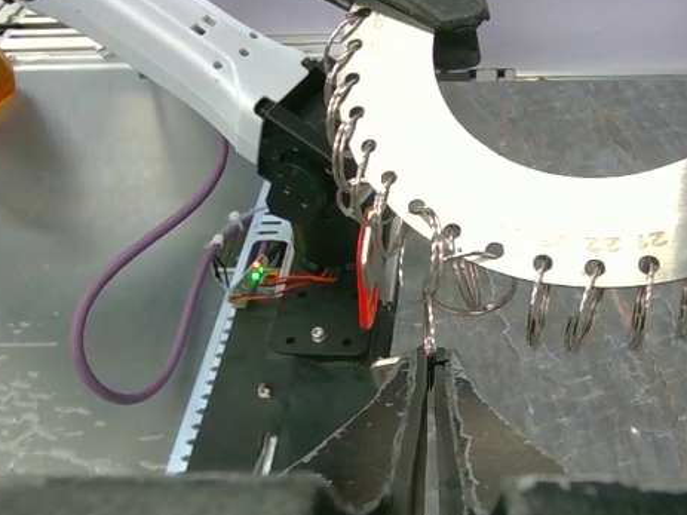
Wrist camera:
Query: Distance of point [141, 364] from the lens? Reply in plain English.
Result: I'd say 0.472 m.
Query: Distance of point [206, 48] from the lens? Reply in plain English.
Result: I'd say 0.401 m.
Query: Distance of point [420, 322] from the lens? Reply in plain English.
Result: I'd say 0.455 m.
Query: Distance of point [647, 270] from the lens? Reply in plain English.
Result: I'd say 0.127 m.
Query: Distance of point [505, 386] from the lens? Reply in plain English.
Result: I'd say 0.408 m.
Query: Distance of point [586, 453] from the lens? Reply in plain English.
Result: I'd say 0.368 m.
